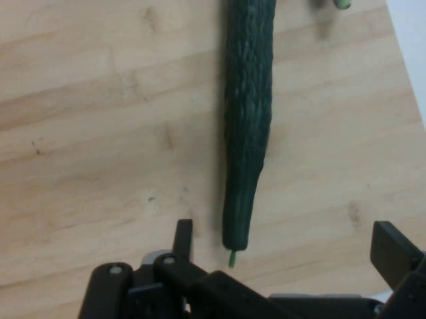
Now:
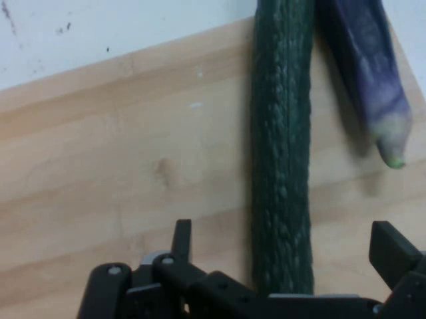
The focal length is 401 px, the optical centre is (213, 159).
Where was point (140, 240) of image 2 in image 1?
[132, 76]
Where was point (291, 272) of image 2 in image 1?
[257, 87]
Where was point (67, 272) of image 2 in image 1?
[69, 102]
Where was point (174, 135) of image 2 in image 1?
out of view
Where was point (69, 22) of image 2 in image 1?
out of view
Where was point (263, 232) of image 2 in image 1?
[236, 59]
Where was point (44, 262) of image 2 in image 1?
[49, 94]
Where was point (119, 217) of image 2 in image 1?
[112, 57]
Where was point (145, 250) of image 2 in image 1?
[136, 84]
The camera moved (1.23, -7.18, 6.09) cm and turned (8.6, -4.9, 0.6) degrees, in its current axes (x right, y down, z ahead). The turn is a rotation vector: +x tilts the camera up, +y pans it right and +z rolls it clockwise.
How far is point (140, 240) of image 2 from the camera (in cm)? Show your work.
Same point in image 1: (132, 76)
Lens distortion: small
With the camera's turn undone = (132, 76) rotated by (-8.6, 4.9, -0.6) degrees = (168, 139)
Disparity in y = 139 - 240 = -101 px
Pixels from centre = 139 - 159 = -20 px
Depth = (focal length * move down - pixels from centre * move ahead) / disparity = (401 * (-7.18) - (-20) * 6.09) / (-101) = (-2879.18 - (-121.8)) / (-101) = -2757.38 / (-101) = 27.3 cm
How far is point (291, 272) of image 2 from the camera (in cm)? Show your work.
Same point in image 1: (257, 87)
Lens distortion: small
With the camera's turn undone = (257, 87) rotated by (-8.6, 4.9, -0.6) degrees = (291, 147)
Disparity in y = 147 - 272 = -125 px
Pixels from centre = 147 - 159 = -12 px
Depth = (focal length * move down - pixels from centre * move ahead) / disparity = (401 * (-7.18) - (-12) * 6.09) / (-125) = (-2879.18 - (-73.08)) / (-125) = -2806.1 / (-125) = 22.4 cm
